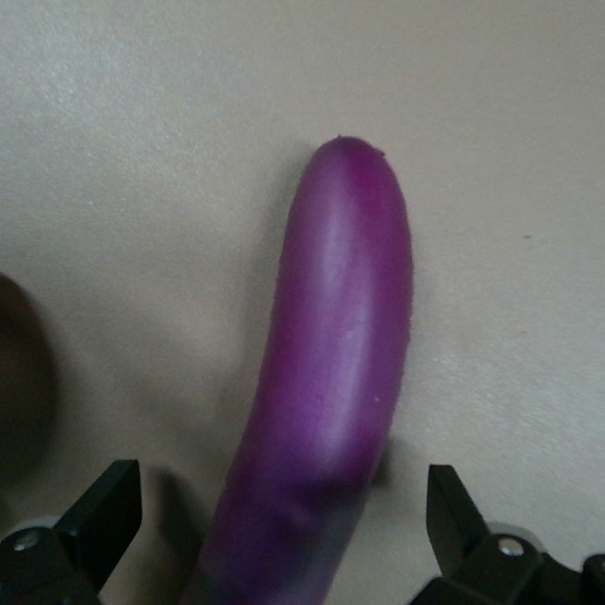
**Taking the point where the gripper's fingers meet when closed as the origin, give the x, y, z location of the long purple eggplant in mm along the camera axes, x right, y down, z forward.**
(7, -22, -44)

